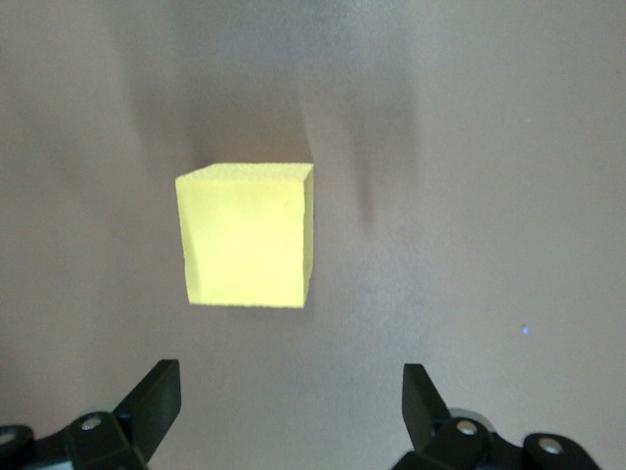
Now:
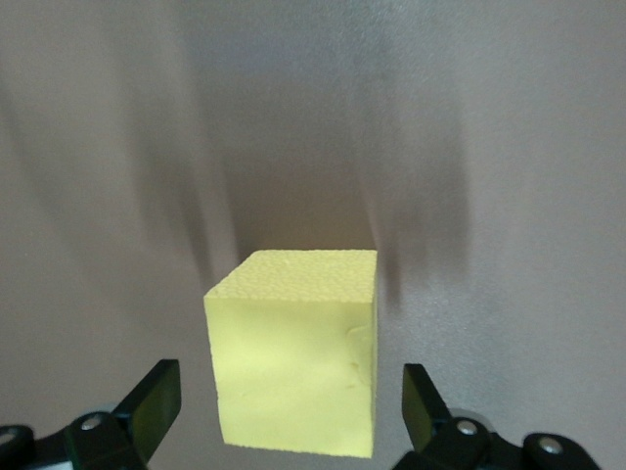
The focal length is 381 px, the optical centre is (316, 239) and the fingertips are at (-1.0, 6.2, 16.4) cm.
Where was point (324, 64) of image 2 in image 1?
[274, 5]
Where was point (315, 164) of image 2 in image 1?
[265, 90]
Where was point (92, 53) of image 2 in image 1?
out of view
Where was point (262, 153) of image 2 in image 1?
[222, 79]
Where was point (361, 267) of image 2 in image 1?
[299, 169]
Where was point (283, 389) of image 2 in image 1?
[236, 252]
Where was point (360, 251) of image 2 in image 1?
[300, 163]
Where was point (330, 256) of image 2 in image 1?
[275, 165]
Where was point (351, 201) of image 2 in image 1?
[294, 122]
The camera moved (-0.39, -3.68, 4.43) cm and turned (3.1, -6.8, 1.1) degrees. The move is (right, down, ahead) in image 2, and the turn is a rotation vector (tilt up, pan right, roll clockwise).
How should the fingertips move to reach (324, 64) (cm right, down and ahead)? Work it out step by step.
Same point in image 1: (274, 5)
Lens distortion: small
Corrected for the turn = (274, 5) rotated by (-3.1, 6.8, -1.1) degrees = (316, 34)
Disparity in y = 34 - 64 = -30 px
Pixels from centre = 34 - 239 = -205 px
Depth = (focal length * move down - pixels from centre * move ahead) / disparity = (381 * (-3.68) - (-205) * 4.43) / (-30) = (-1402.08 - (-908.15)) / (-30) = -493.93 / (-30) = 16.5 cm
Right of the camera = (x - centre x) * depth / focal length = (324 - 316) * 16.5 / 381 = 0.3 cm
Down from the camera = (y - centre y) * depth / focal length = (64 - 239) * 16.5 / 381 = -7.6 cm
Offset = (right, down, depth) - fingertips = (0.3, -7.6, 16.5) - (-1.0, 6.2, 16.4) = (1.3, -13.8, 0.1) cm
Between the fingers? no
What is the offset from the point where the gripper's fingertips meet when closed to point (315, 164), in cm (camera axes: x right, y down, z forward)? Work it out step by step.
Same point in image 1: (265, 90)
Lens distortion: small
Corrected for the turn = (265, 90) rotated by (-3.1, 6.8, -1.1) degrees = (308, 115)
Disparity in y = 115 - 164 = -49 px
Pixels from centre = 115 - 239 = -124 px
Depth = (focal length * move down - pixels from centre * move ahead) / disparity = (381 * (-3.68) - (-124) * 4.43) / (-49) = (-1402.08 - (-549.32)) / (-49) = -852.76 / (-49) = 17.4 cm
Right of the camera = (x - centre x) * depth / focal length = (315 - 316) * 17.4 / 381 = 0.0 cm
Down from the camera = (y - centre y) * depth / focal length = (164 - 239) * 17.4 / 381 = -3.4 cm
Offset = (right, down, depth) - fingertips = (0.0, -3.4, 17.4) - (-1.0, 6.2, 16.4) = (1.0, -9.6, 1.0) cm
Between the fingers? no
